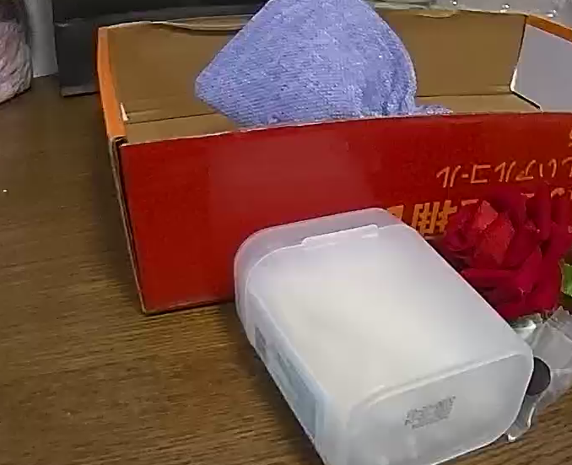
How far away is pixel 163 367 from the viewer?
21.4 cm

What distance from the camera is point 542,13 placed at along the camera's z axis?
2.106 feet

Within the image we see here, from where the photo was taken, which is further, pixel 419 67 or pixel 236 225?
pixel 419 67

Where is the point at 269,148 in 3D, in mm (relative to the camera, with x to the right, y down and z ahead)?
(-6, -29, 212)

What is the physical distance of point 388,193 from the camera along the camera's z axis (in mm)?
237

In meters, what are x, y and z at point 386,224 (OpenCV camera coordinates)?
(0.035, -0.003, 0.219)

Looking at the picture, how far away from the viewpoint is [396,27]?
444 millimetres

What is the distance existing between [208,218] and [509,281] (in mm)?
106

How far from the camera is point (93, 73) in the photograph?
49.7 cm

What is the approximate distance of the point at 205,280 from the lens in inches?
9.29

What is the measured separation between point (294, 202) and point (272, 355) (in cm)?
6.6

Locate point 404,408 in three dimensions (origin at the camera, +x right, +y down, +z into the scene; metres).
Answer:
(0.030, 0.043, 0.152)

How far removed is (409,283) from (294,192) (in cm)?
6.2

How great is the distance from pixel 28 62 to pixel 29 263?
12.75 inches

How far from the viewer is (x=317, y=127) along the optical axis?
0.213 metres

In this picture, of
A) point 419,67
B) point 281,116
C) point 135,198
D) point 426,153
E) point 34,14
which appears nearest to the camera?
point 135,198

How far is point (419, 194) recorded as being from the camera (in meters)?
0.241

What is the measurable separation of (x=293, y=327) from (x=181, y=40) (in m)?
0.292

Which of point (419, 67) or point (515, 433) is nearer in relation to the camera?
point (515, 433)

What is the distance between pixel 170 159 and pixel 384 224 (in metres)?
0.076

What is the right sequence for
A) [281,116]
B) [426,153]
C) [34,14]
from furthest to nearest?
[34,14] > [281,116] > [426,153]

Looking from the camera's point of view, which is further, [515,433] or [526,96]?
[526,96]

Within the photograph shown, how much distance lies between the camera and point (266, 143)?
8.33 inches
